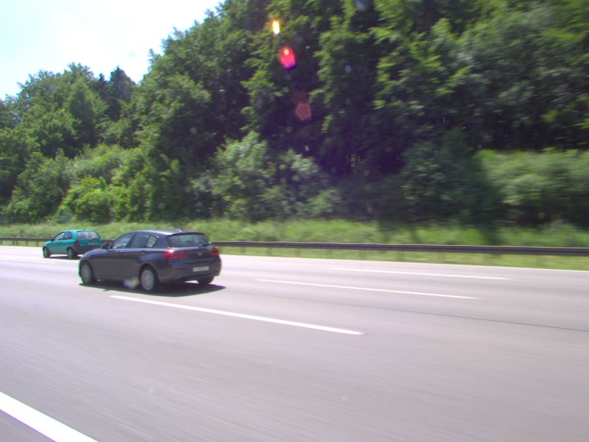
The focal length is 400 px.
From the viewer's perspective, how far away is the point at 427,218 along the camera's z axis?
23.3 metres

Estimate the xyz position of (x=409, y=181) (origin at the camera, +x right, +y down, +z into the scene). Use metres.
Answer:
(7.15, -2.35, 24.63)

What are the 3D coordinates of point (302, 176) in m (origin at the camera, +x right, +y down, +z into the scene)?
(0.65, -3.32, 31.32)

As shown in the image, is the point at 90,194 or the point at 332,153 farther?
the point at 90,194

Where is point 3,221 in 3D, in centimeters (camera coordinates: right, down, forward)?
(-3761, 5, 5673)

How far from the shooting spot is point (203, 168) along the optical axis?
4044 cm

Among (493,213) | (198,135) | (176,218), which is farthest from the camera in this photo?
(198,135)

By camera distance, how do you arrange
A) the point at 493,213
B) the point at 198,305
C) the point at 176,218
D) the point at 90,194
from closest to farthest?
the point at 198,305
the point at 493,213
the point at 176,218
the point at 90,194

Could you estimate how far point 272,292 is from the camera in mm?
9362

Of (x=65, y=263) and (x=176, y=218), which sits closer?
(x=65, y=263)

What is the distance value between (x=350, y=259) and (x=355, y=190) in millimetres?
8693

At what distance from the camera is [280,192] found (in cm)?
2934

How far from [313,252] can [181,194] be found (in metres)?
17.1

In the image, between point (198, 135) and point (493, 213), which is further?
point (198, 135)

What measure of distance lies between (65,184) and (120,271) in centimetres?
4991

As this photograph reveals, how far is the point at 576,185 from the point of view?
18506 millimetres

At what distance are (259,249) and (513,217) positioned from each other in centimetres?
1537

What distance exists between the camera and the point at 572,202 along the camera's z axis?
59.2 ft

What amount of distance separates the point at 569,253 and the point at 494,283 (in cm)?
648

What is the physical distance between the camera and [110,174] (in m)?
53.7

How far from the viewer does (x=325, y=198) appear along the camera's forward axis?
27.8 metres

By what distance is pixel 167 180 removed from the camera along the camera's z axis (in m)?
37.2

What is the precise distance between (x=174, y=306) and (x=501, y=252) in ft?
43.5
